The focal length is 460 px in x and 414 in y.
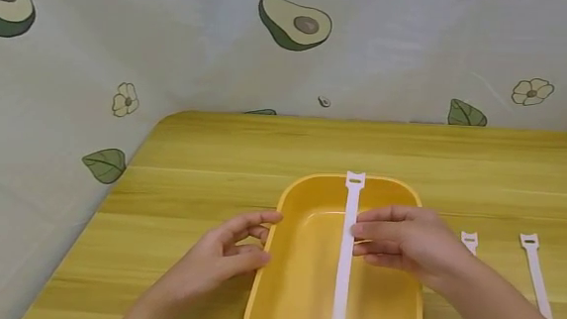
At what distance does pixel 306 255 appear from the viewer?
0.55 metres

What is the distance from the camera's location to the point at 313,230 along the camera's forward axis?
22.58 inches

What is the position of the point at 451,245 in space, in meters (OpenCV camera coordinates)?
(0.149, 0.085, 0.396)

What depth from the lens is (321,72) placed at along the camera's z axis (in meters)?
0.67

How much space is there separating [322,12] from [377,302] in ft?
1.31

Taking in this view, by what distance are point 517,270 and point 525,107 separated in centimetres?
27.8

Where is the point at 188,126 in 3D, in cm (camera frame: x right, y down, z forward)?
(-14.1, -5.7, 74.4)

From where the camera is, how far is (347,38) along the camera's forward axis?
616 millimetres

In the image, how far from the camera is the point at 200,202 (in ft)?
2.10

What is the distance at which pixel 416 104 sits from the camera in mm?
674

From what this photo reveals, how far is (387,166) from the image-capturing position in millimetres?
627

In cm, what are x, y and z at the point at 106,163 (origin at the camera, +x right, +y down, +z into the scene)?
(-23.1, 0.4, 67.0)

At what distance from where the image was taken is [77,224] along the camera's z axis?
2.073 feet

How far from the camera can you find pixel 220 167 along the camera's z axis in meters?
0.67

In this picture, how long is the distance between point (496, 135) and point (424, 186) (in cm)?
16.0

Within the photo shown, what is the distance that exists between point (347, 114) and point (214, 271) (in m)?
0.36
